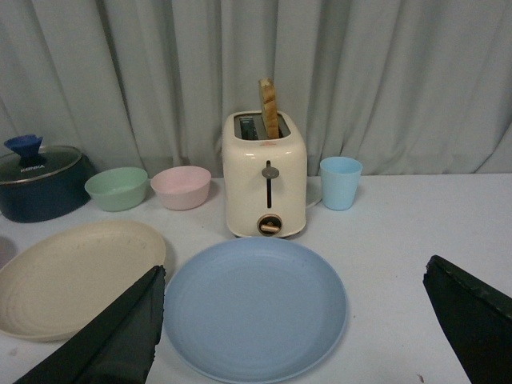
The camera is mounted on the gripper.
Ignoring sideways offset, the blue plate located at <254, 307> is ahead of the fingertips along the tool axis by 204 mm.
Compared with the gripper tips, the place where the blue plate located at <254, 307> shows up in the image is lower.
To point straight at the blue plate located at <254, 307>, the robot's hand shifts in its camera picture down.
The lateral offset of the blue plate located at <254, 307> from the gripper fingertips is 12 mm to the left.
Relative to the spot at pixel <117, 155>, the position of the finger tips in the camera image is lower.
